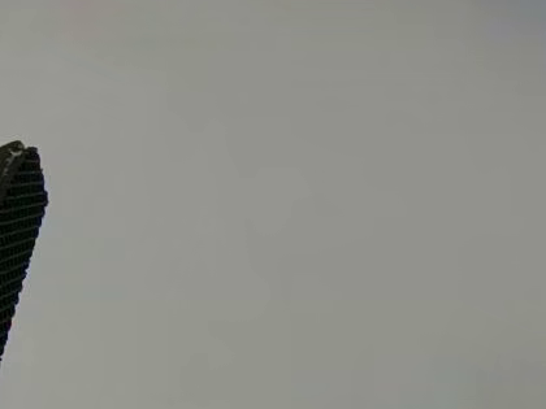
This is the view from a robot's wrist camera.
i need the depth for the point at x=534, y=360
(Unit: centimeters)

~27.3 centimeters

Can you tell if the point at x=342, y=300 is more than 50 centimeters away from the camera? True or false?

false

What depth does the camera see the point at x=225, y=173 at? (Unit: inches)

~14.2 inches

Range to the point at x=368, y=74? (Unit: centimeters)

~41.7 centimeters

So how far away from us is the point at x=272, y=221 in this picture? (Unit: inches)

~13.1 inches

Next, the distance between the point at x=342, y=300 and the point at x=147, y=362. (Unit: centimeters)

~7.1 centimeters

